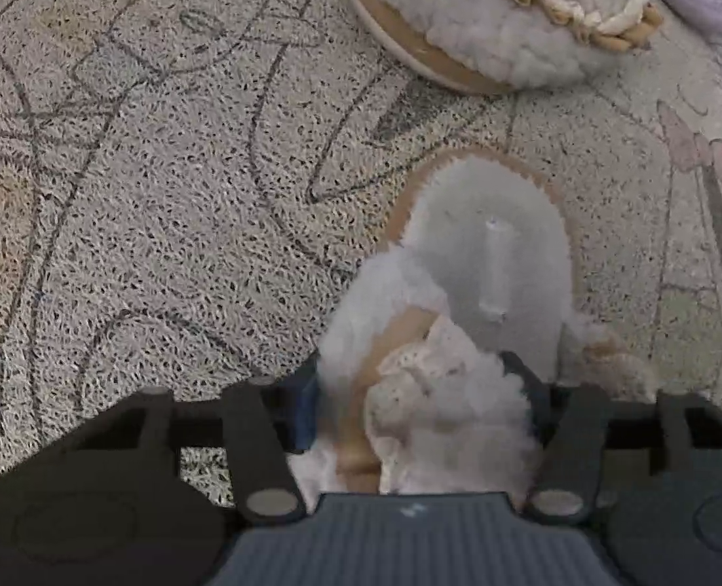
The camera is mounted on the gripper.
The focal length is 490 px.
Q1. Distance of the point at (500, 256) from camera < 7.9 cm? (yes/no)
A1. No

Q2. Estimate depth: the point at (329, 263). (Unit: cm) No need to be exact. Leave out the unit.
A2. 18

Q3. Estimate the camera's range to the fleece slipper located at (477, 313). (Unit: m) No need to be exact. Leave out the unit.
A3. 0.15

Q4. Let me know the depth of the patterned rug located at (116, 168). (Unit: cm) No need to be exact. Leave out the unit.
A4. 17

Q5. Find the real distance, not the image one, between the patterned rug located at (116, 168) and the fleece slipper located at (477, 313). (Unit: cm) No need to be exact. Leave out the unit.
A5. 14

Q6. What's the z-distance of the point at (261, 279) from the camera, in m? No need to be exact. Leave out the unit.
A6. 0.18

